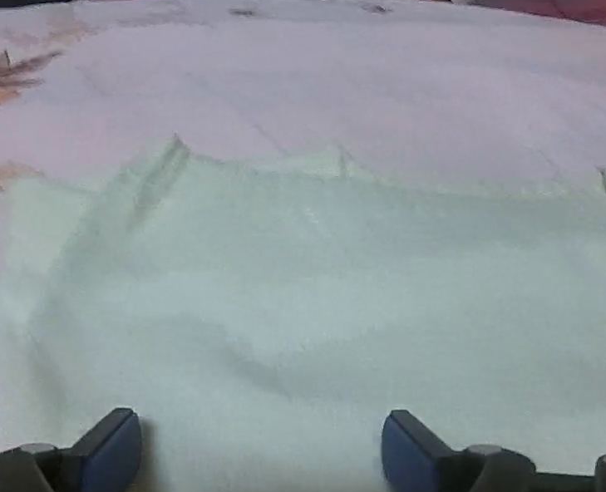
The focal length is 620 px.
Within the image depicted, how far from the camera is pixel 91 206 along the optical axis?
0.253 meters

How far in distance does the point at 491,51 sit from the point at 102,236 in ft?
1.008

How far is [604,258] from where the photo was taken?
25.9cm

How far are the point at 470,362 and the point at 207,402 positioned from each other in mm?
92

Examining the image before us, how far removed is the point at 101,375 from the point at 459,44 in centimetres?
33.6

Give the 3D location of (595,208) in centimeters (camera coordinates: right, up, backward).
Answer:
(14.7, 2.0, -28.7)

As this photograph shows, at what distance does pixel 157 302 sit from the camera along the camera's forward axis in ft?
0.716

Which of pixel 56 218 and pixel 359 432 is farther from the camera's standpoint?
pixel 56 218

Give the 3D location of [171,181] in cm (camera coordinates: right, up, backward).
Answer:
(-5.8, 2.9, -27.0)

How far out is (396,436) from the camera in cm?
13.8

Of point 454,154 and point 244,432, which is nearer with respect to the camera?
point 244,432

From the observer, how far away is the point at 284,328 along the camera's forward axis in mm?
216

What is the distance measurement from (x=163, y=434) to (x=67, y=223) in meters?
0.108

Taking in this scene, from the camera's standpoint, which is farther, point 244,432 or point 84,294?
point 84,294

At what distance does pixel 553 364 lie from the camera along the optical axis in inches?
8.40

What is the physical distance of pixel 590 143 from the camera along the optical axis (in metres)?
0.339

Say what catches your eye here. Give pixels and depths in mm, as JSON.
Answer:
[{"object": "pink floral cover", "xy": [279, 86], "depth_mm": 342}, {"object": "white garment", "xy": [404, 277], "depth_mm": 240}]

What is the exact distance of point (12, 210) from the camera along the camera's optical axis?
247 millimetres
